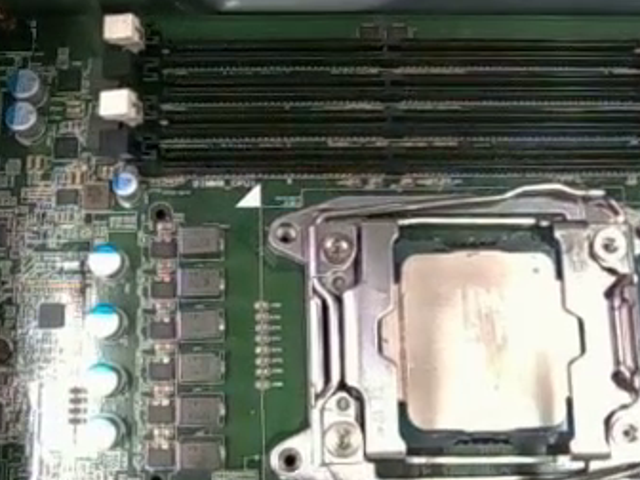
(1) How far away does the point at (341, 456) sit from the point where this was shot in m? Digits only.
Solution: 0.182
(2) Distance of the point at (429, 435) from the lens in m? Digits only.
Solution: 0.185
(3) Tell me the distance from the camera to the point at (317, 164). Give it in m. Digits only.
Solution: 0.200
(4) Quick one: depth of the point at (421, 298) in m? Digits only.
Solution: 0.189
